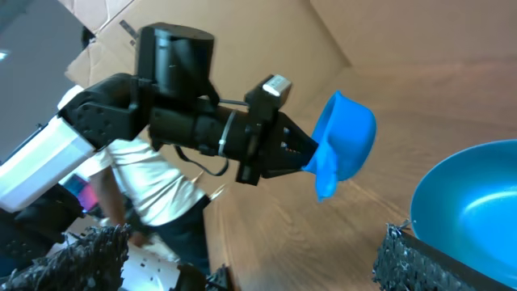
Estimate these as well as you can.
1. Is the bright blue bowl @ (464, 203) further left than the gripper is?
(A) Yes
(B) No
B
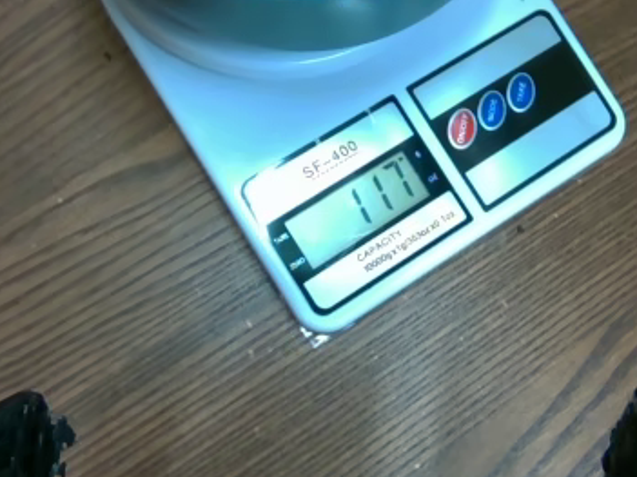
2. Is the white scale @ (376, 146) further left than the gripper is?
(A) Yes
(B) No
B
